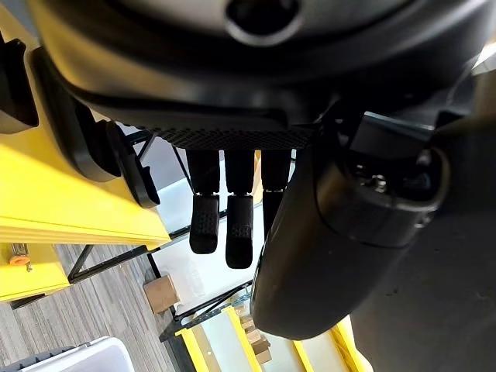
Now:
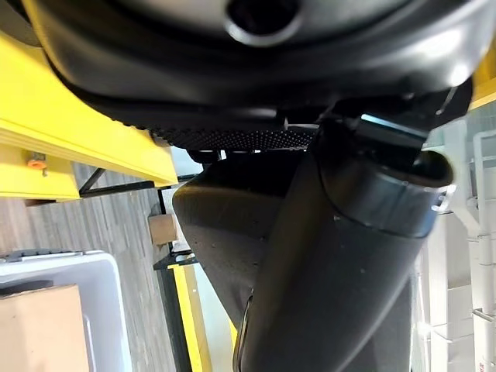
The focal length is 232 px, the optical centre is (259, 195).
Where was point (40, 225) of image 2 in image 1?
[31, 326]
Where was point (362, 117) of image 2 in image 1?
on the gripper
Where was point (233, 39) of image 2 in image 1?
on the gripper
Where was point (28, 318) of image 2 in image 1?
out of view
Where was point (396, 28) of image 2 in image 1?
on the gripper
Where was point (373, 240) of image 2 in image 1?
on the gripper
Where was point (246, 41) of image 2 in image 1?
on the gripper
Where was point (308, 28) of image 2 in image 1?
on the gripper
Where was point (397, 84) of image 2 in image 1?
on the gripper
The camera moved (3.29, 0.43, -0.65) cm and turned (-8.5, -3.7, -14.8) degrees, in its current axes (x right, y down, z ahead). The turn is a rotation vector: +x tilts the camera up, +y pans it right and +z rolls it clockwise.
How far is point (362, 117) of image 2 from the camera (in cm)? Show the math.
Match in image 1: it moves with the camera, so can't triangulate
Estimated depth: about 5.5 cm
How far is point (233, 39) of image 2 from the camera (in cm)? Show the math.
Match in image 1: it moves with the camera, so can't triangulate
Estimated depth: about 4.5 cm
